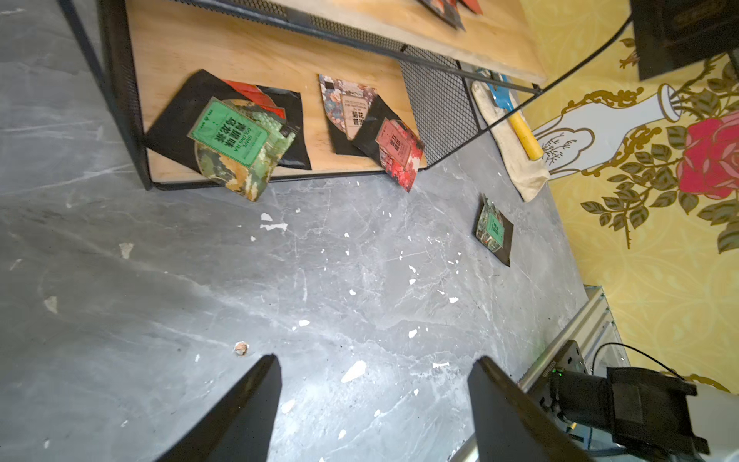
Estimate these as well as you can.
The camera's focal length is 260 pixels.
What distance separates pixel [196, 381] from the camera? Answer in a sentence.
The camera sees pixel [196, 381] at a depth of 7.2 inches.
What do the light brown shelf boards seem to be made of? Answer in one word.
Wood
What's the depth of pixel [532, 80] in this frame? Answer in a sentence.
The range from the camera to pixel [532, 80] is 8.4 inches.
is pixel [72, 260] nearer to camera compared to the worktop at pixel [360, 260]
yes
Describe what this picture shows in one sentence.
A gripper's two dark fingers reach over a grey marbled surface with pale specks, near a black-framed rack holding colourful packets, with a yellow floral-patterned backdrop on the right.
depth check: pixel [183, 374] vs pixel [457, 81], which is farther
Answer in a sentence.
Comparing how far pixel [183, 374] and pixel [457, 81] are from the camera, the farther is pixel [457, 81].
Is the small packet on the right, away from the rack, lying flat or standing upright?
It is lying flat on the grey surface.
